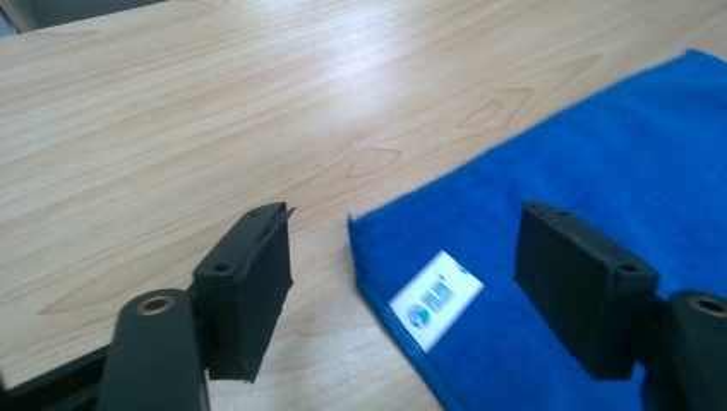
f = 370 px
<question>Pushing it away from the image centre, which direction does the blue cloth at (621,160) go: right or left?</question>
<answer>right</answer>
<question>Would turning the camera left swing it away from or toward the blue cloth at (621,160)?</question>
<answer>away from</answer>
